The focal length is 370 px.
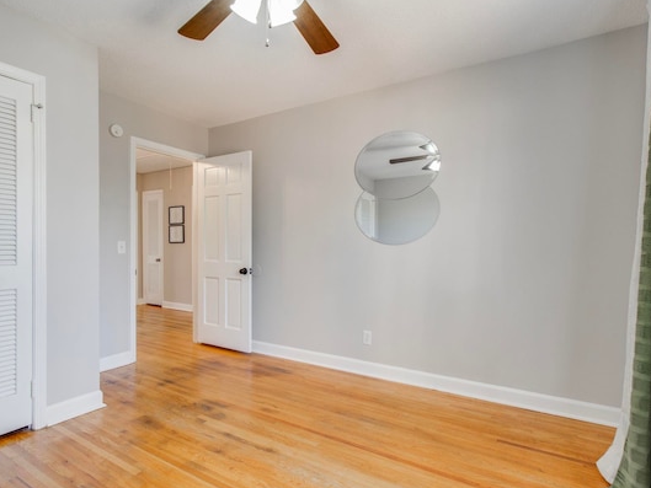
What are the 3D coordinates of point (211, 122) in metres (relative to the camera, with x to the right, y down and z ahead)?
(-1.33, -1.40, 4.25)

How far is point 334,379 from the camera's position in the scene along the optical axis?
3303 millimetres

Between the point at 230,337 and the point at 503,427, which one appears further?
the point at 230,337

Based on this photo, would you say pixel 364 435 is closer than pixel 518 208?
Yes

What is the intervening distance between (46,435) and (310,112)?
333 cm

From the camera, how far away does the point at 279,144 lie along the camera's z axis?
12.9 feet

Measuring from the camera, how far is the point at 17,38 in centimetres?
218

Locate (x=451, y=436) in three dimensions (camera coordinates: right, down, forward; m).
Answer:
(0.77, 1.20, 2.33)

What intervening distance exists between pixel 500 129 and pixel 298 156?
1.83 meters

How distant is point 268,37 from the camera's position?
252 cm

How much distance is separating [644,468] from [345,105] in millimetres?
3187

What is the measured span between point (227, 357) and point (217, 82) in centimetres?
267

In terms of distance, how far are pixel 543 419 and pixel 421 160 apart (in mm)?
2101

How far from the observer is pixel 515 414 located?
267 cm

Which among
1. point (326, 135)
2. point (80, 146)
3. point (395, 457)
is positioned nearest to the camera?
point (395, 457)

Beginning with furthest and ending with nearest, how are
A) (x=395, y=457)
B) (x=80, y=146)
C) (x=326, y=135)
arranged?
(x=326, y=135) > (x=80, y=146) > (x=395, y=457)

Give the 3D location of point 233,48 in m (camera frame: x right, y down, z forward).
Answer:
(-0.66, -1.40, 2.66)

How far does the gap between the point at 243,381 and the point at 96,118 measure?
2.35 m

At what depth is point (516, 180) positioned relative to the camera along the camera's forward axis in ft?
9.35

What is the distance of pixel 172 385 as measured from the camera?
3.02 metres

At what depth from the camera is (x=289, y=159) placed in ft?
12.7

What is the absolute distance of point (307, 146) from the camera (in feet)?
12.3

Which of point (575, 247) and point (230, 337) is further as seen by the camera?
point (230, 337)
